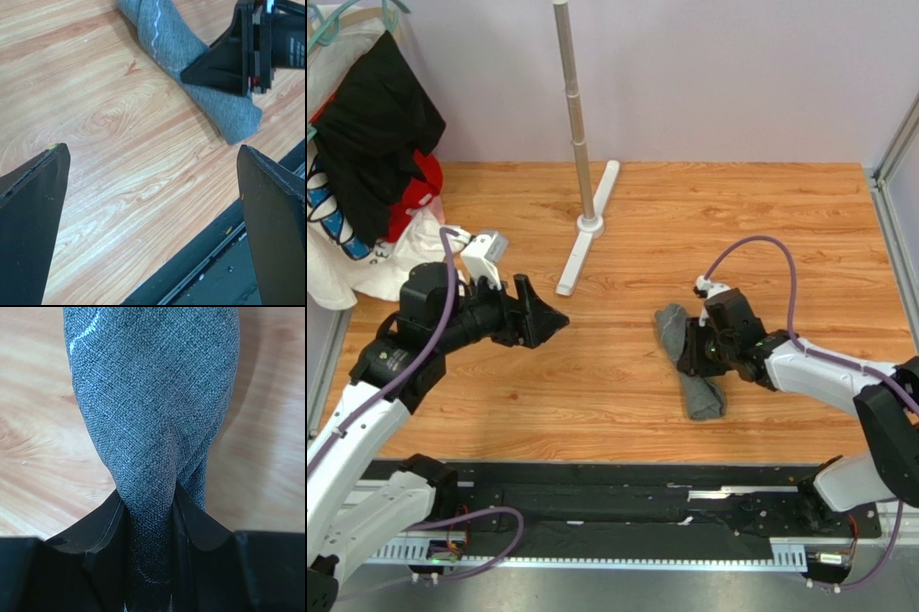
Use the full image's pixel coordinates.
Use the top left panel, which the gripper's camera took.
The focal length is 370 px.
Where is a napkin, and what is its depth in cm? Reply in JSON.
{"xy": [166, 39], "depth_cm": 39.9}
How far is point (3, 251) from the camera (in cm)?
8.4
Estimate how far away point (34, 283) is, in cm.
10.7
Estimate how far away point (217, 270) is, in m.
0.425
